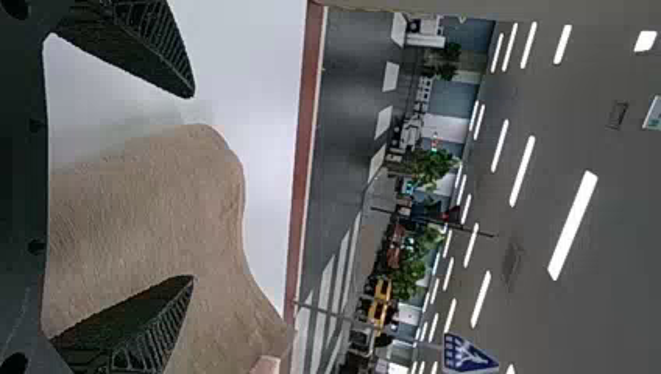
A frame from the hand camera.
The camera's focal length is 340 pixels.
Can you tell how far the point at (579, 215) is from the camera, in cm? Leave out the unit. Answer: 346.7
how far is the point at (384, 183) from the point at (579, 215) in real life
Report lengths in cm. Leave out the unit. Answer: 530.6
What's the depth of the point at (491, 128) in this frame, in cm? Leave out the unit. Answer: 947.5
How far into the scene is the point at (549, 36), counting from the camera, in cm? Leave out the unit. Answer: 600.6
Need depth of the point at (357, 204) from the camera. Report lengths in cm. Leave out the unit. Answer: 627.6
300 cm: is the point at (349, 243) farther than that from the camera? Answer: yes
